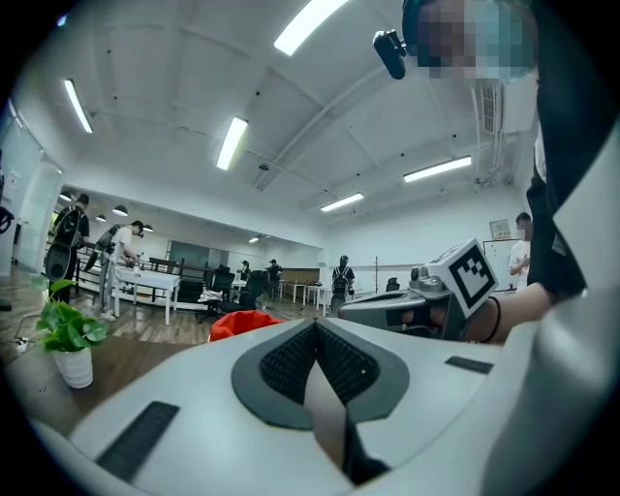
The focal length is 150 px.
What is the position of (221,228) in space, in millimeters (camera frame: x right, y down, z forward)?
(-3273, -613, 4822)

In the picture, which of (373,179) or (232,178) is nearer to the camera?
(373,179)

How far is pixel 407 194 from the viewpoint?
10.061 feet

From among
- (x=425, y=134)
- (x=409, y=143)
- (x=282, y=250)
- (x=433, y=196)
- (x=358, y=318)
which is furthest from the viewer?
(x=282, y=250)

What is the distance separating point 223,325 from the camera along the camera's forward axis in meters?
0.226

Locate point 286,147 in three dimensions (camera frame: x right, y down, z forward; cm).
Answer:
(-47.6, -184.9, 246.1)

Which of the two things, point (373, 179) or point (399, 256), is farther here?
point (399, 256)

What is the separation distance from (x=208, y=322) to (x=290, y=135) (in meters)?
3.782

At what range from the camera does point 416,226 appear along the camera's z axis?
3.187m

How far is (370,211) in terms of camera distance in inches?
156.36

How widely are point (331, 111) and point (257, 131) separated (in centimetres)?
139.6

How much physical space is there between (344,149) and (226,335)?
316.5 centimetres

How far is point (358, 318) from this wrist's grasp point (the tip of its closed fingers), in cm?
7.3

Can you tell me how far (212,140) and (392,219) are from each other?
468.0 centimetres

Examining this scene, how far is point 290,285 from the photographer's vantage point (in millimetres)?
5497

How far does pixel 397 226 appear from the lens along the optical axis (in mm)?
3545

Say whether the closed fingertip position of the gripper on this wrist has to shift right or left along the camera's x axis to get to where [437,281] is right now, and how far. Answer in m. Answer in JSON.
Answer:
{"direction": "right", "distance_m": 0.136}

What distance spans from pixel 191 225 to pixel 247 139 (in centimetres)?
445.9

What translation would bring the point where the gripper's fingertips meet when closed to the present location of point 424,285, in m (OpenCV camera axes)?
(0.130, -0.004, 0.039)

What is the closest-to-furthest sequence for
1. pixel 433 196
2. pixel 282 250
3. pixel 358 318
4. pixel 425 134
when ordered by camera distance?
pixel 358 318 → pixel 425 134 → pixel 433 196 → pixel 282 250

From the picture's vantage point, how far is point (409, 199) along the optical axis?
3.103m

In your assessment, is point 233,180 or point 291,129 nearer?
point 291,129

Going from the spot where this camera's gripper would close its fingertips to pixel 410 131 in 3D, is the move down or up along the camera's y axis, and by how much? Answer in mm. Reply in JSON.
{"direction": "up", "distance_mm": 1980}

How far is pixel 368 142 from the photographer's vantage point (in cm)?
225.9

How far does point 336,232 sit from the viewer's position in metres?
5.003

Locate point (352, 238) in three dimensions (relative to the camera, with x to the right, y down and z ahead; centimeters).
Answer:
(129.0, -19.5, 452.7)

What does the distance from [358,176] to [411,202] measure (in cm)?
159.7
